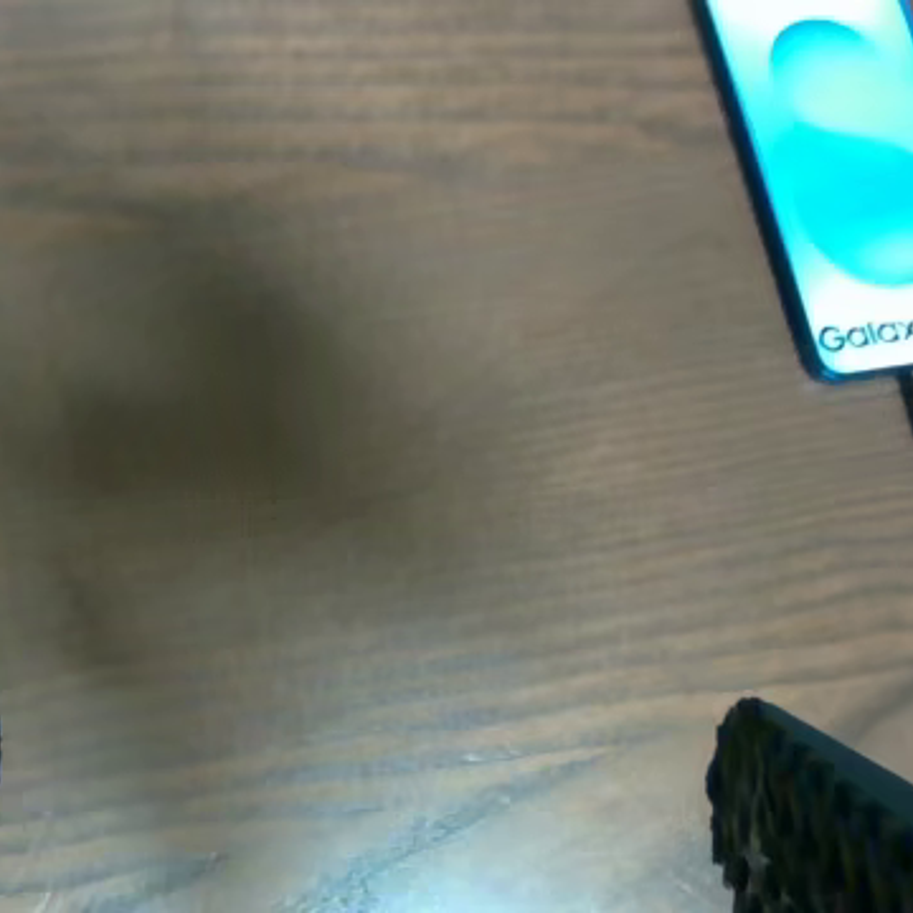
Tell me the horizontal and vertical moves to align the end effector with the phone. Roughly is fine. 173 millimetres to the right, 19 millimetres up.
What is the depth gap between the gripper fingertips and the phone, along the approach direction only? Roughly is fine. 201 millimetres.
